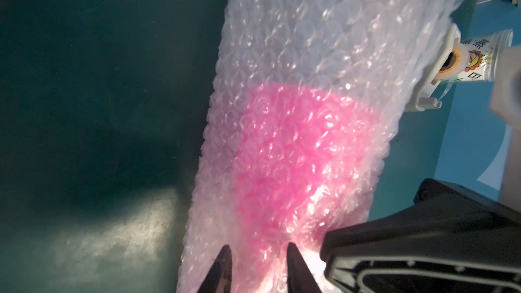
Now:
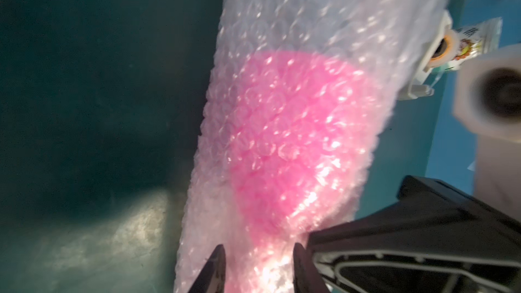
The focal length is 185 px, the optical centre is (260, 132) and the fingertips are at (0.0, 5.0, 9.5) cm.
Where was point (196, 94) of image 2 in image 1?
[200, 110]
